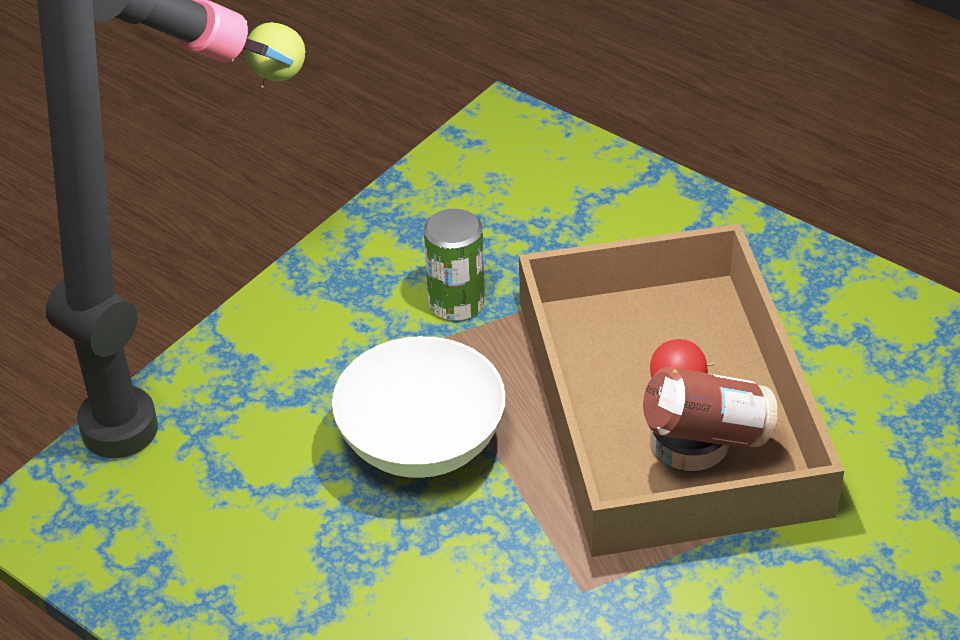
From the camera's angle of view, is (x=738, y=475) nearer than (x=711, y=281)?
Yes

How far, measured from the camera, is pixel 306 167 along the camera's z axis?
345.8cm

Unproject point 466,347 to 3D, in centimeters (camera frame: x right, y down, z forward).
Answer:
(-1.5, 3.0, 200.6)

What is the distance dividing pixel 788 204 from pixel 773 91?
331mm

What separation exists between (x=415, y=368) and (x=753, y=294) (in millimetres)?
390

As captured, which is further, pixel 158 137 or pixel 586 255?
pixel 158 137

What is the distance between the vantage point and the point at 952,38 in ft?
12.108

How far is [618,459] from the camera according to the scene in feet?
6.474

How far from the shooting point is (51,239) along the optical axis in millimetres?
3334

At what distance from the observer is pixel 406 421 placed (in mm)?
2018

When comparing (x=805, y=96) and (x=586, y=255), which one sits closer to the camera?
(x=586, y=255)

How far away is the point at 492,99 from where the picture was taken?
2.421 metres

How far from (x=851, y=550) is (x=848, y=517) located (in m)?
0.043

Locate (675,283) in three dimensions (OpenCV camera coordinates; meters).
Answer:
(0.229, -0.043, 2.162)

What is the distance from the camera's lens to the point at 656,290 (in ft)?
7.069

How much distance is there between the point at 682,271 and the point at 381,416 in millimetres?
403

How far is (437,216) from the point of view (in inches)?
81.80

